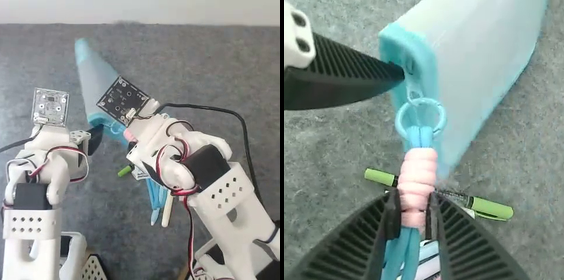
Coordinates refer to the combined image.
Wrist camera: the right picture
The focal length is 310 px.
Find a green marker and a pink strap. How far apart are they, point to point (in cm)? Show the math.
Green marker: at (482, 207), depth ≈ 28.6 cm
Pink strap: at (417, 176), depth ≈ 13.8 cm
Difference across the image ≈ 7.1 cm
Depth difference = 28.6 - 13.8 = 14.8 cm
Distance = √(difference across the image² + depth difference²) = √(7.1² + 14.8²) = 16.4 cm
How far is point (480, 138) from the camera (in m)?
0.311
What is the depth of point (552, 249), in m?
0.300
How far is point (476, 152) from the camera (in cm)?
30.7
